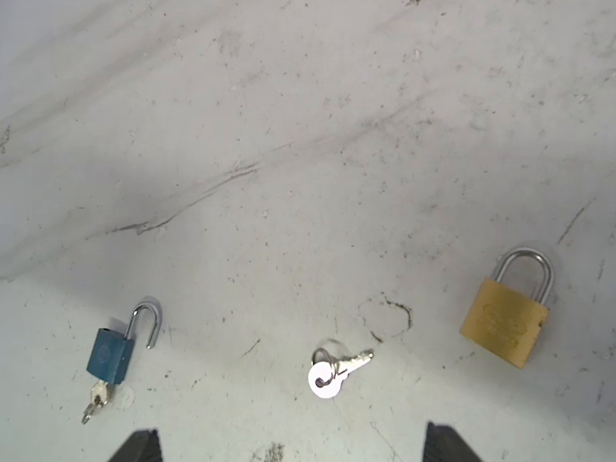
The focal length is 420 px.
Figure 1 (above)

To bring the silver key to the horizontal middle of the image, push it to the right.
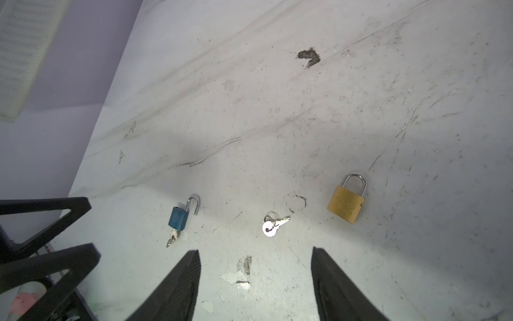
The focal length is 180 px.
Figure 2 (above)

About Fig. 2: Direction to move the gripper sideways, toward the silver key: left.
